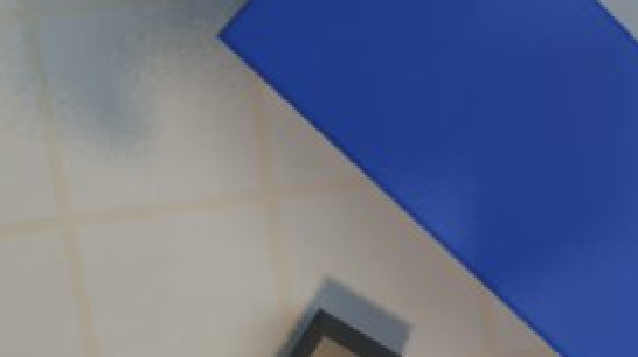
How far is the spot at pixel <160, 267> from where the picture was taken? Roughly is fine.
Looks like 28 cm.
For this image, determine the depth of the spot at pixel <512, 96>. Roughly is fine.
Somewhere near 21 cm.
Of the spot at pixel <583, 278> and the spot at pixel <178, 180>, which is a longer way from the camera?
That would be the spot at pixel <178, 180>.
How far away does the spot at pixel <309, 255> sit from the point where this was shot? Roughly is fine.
28 cm from the camera.
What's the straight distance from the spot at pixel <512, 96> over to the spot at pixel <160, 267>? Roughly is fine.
approx 12 cm
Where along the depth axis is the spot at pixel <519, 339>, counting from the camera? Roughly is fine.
I'd say 29 cm.
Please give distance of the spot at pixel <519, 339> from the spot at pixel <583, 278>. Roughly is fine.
Around 7 cm.
